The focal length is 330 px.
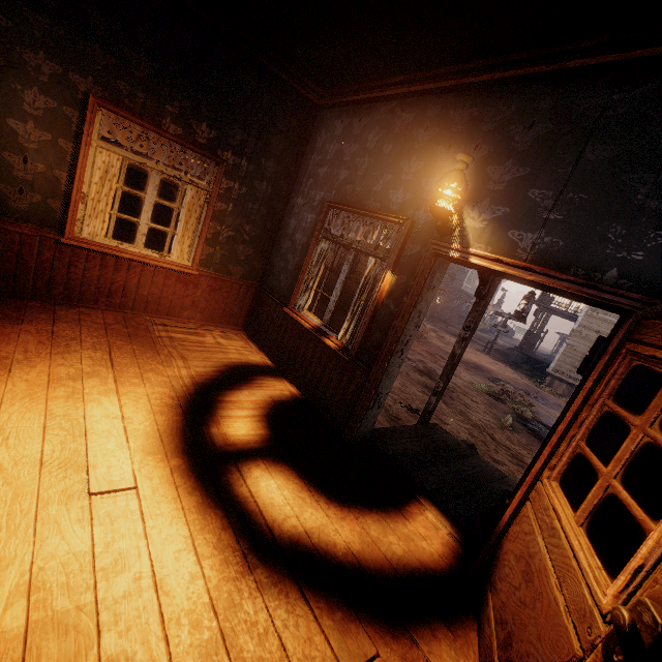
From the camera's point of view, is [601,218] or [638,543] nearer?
[638,543]

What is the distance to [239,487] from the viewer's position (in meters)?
2.51

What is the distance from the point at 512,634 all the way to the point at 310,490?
5.05 feet

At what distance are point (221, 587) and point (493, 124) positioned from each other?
13.2 feet

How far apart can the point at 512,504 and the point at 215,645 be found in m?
2.06

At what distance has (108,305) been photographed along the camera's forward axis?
14.8 ft

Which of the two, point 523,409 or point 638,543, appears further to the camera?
point 523,409

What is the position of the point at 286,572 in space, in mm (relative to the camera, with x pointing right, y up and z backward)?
(-275, -1478, -2025)

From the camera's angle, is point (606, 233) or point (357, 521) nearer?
point (606, 233)

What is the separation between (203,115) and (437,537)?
5413 millimetres

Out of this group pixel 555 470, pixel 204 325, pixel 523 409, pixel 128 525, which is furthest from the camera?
pixel 523 409

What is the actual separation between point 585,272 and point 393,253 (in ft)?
5.55

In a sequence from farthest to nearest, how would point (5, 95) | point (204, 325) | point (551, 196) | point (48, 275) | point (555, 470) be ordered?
point (204, 325) → point (48, 275) → point (5, 95) → point (551, 196) → point (555, 470)

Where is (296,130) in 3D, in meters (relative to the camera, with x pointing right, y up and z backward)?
(-0.53, 3.04, -5.03)

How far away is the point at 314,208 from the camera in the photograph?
191 inches

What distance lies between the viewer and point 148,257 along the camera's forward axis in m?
4.52

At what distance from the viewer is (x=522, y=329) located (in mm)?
64312

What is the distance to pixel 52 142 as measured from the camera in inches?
142

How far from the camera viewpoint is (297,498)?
2633 millimetres

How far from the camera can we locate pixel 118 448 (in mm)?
2400

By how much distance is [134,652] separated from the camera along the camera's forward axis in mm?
1438

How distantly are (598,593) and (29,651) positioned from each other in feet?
7.59

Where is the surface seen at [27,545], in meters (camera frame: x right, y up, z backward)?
(-1.52, -1.07, -1.66)
